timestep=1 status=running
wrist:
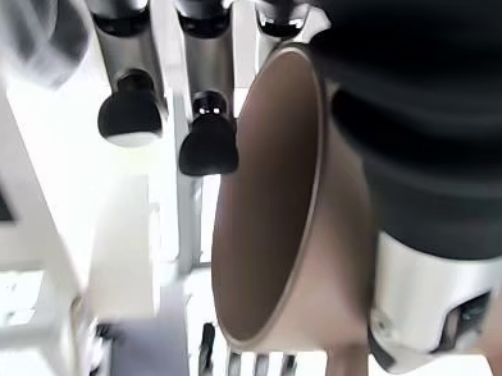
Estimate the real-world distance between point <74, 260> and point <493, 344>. approximately 22.4 inches
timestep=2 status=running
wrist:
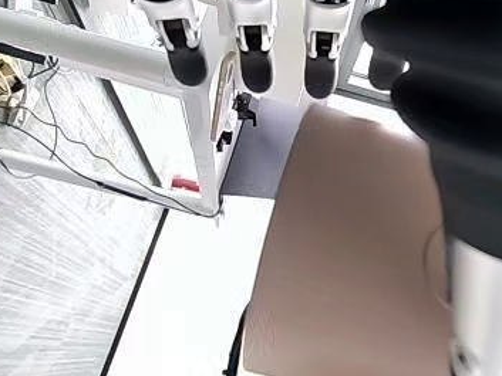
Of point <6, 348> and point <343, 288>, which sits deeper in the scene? point <6, 348>
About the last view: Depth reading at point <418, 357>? approximately 3.6 inches
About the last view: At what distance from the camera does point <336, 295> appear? approximately 3.7 inches
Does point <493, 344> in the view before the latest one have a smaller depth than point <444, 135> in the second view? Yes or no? no
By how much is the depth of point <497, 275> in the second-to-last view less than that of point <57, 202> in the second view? 69.0 inches
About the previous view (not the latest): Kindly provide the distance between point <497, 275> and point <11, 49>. approximately 13.7 inches
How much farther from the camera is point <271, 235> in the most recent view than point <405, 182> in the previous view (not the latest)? 1.4 inches
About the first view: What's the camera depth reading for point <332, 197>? approximately 3.6 inches
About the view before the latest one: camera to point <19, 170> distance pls approximately 16.4 inches
